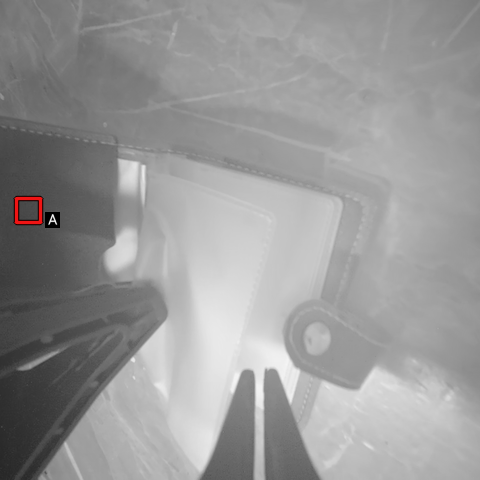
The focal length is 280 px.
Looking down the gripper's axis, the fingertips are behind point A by 0.037 meters.
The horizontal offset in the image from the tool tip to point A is 0.088 meters to the left.
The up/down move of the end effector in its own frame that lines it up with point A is 0.045 meters up.
